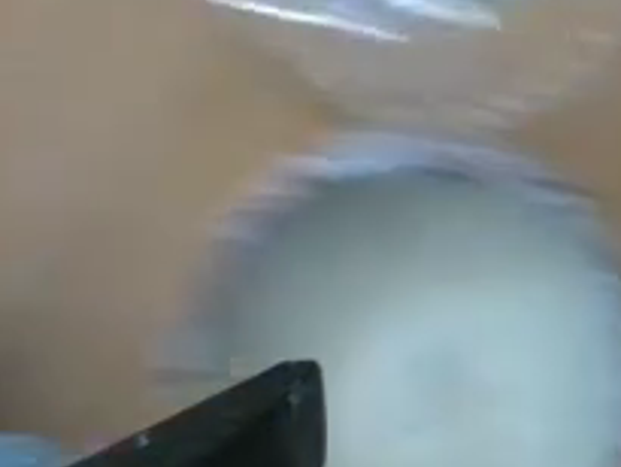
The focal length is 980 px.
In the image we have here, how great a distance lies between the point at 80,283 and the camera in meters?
0.33

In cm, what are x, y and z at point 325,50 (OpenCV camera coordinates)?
(0.6, -5.4, 29.7)

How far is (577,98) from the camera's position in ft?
0.93

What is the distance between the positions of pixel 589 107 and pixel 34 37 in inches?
6.38

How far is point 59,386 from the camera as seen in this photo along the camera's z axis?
0.33 metres

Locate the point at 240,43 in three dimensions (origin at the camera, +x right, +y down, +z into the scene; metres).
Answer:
(-0.018, -0.055, 0.302)

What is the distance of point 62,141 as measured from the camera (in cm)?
31.9

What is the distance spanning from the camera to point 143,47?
1.012 ft

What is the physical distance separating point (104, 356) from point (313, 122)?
9.8cm

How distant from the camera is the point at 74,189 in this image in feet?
1.05

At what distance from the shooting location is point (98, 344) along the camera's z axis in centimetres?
32.8

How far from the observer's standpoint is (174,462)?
3.35 inches

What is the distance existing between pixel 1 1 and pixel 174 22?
0.05m

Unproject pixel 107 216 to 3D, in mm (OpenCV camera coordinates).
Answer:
(-58, -5, 320)

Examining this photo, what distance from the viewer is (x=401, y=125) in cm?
29.6

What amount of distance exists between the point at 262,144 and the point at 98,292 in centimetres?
6.9

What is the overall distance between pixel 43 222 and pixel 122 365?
49 millimetres
